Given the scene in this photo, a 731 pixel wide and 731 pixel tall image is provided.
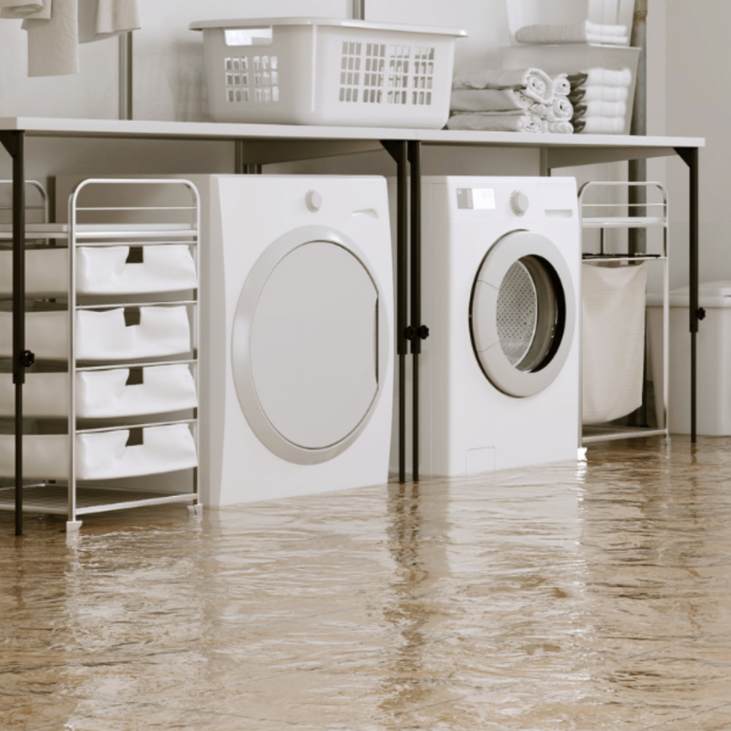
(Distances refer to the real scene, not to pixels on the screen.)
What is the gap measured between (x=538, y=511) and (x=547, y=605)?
175 cm

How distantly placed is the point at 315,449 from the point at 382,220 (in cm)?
71

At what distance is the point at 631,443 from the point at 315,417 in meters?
2.27

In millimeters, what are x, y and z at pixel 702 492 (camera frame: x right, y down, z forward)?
(904, 340, 7062)

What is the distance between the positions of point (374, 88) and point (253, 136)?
0.63 meters

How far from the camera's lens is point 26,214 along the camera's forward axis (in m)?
7.17

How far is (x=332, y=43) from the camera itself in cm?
704

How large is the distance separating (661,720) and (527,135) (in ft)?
14.6

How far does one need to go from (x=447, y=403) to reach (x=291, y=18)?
1.26 metres

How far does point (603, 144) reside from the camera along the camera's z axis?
8341 millimetres

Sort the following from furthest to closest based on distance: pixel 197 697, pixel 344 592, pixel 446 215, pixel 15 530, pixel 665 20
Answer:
pixel 665 20, pixel 446 215, pixel 15 530, pixel 344 592, pixel 197 697

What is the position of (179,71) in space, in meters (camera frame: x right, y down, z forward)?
(-0.56, -0.88, 7.88)

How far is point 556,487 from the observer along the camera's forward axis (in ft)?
23.8

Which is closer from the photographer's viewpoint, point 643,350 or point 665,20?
point 643,350

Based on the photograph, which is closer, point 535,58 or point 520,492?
point 520,492

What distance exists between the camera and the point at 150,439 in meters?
6.34

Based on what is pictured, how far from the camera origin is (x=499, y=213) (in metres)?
7.73

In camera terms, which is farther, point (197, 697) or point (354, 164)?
point (354, 164)

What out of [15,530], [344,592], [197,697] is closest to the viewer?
[197,697]

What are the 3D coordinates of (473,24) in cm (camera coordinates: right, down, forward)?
(39, -122, 944)

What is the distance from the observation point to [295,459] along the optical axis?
6.94m

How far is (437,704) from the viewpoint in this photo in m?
3.73

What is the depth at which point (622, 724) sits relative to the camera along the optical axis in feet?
11.7
